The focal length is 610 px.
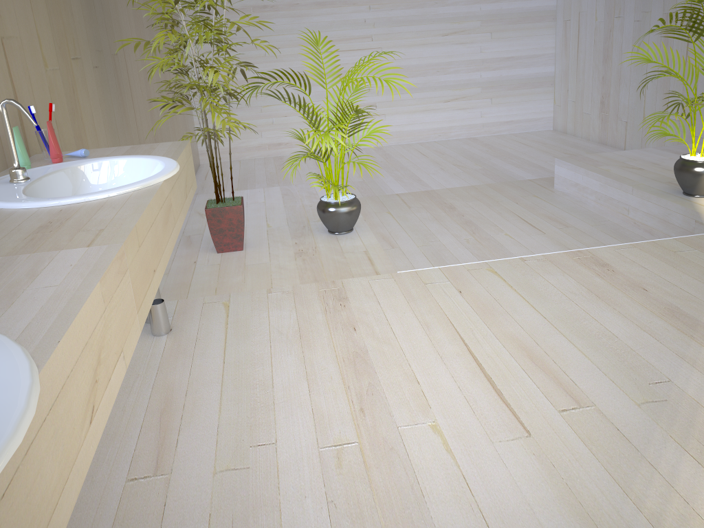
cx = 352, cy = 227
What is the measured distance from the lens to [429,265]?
3684 millimetres

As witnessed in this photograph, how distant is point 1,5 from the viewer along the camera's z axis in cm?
199

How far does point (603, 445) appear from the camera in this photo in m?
1.63

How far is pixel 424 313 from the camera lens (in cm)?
247

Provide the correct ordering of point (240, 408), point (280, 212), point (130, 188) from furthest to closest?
point (280, 212) > point (240, 408) > point (130, 188)

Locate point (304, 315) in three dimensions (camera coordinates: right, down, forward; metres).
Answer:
(-0.20, 0.37, 2.53)

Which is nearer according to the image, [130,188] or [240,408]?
[130,188]

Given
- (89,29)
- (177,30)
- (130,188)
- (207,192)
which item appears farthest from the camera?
(177,30)

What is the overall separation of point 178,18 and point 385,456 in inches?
250

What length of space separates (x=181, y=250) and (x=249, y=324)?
114cm

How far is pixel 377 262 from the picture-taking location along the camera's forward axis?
3.06m

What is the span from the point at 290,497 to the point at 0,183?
1114 millimetres

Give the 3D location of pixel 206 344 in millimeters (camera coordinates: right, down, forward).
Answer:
(-560, 452, 2343)

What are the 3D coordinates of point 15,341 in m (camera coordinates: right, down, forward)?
(-0.40, 0.14, 0.73)

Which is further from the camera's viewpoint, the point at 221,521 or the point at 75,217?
the point at 221,521

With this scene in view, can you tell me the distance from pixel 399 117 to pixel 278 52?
5.51ft

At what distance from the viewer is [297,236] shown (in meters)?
3.55

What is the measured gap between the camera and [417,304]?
2559 millimetres

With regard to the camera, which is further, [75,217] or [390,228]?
[390,228]

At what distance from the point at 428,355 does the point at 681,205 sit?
230 centimetres

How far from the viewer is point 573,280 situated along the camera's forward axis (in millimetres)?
2681

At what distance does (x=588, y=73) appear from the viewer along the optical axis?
6986 millimetres

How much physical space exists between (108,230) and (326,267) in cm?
192
